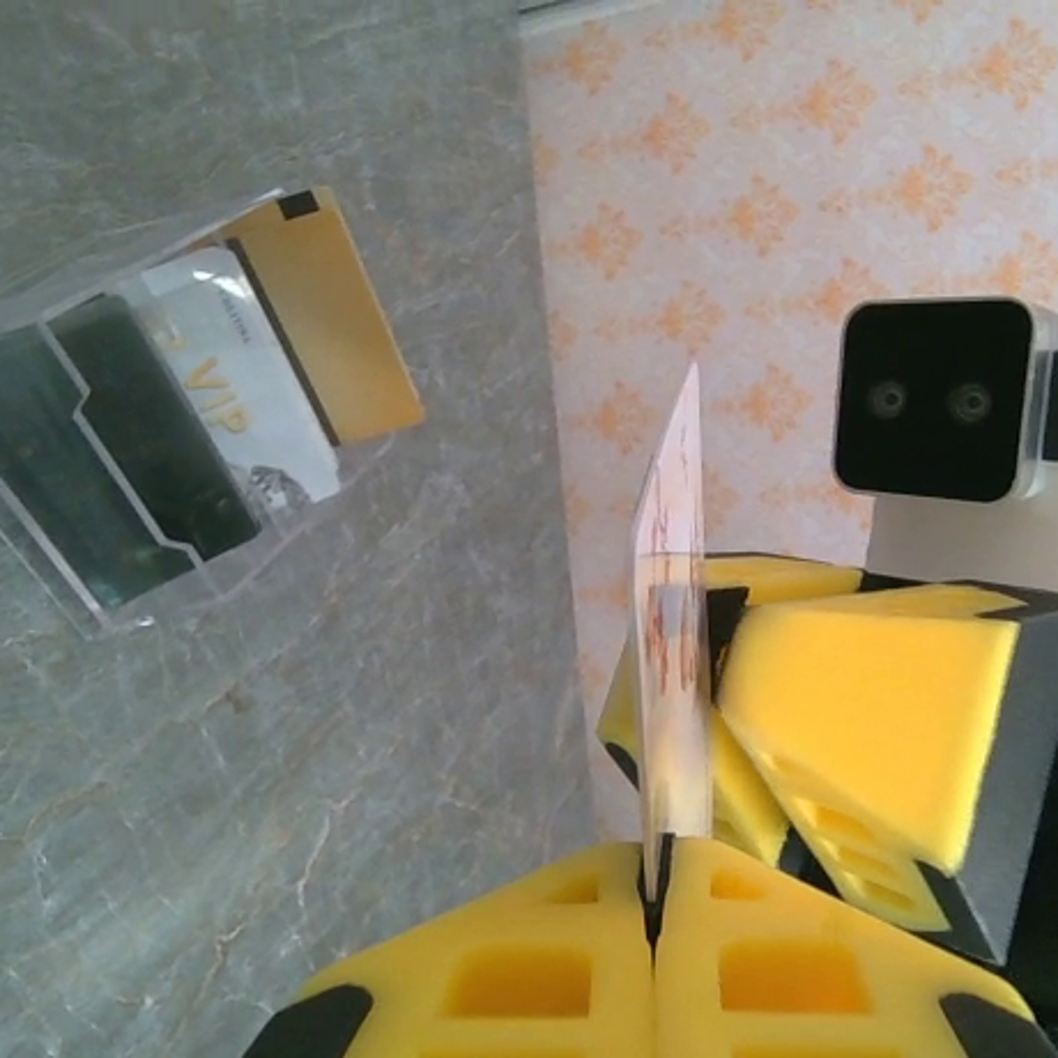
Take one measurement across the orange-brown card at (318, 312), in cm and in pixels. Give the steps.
Actual span: about 9.1 cm
Opposite edges: (273, 204), (372, 439)
Span in the image = sqrt((372 - 273)^2 + (439 - 204)^2) = 255 px
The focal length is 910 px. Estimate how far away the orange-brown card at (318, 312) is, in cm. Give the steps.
Depth = focal length * actual span / span in the image = 910 * 9.1 / 255 = 32.5 cm
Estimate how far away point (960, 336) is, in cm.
18.3
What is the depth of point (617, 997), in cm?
6.2
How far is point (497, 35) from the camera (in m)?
0.618
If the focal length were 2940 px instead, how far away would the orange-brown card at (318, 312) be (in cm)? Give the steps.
Depth = focal length * actual span / span in the image = 2940 * 9.1 / 255 = 104.9 cm
